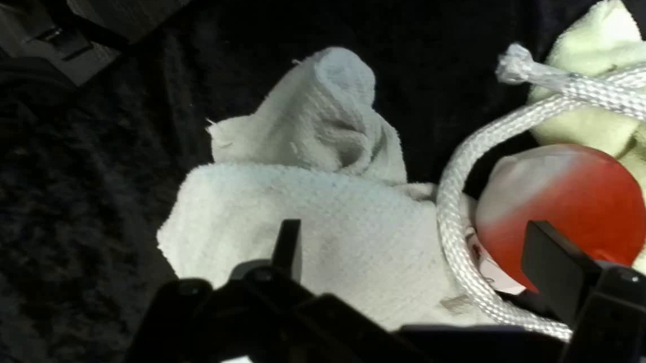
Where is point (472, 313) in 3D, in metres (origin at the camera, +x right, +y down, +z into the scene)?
(0.091, 0.080, 0.249)

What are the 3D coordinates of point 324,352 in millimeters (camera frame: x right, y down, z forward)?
(0, 35, 84)

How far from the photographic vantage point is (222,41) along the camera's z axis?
23.5 centimetres

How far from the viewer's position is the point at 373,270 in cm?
22.4

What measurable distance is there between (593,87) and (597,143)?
0.035 m

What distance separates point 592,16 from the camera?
0.234m

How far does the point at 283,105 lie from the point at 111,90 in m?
0.100

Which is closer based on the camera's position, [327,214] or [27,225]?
[327,214]

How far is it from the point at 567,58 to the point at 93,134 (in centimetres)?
27.7

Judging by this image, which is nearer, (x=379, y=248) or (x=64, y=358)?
(x=379, y=248)

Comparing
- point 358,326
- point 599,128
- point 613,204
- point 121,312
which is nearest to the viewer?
point 358,326

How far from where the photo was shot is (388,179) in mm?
232

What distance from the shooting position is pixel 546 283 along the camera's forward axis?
0.140 meters

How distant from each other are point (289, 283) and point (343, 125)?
0.119 metres

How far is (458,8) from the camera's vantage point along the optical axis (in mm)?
234

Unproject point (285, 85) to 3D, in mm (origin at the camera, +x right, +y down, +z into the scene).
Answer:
(-20, -53, 228)

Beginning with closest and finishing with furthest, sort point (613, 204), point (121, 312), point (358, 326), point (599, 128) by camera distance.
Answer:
1. point (358, 326)
2. point (613, 204)
3. point (599, 128)
4. point (121, 312)

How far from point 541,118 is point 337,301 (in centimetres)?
19.8

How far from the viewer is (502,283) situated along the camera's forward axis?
0.818ft

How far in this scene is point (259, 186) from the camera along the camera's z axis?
20.2 cm

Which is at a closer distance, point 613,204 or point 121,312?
point 613,204

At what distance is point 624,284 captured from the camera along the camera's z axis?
0.108 metres

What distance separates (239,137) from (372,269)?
0.106m
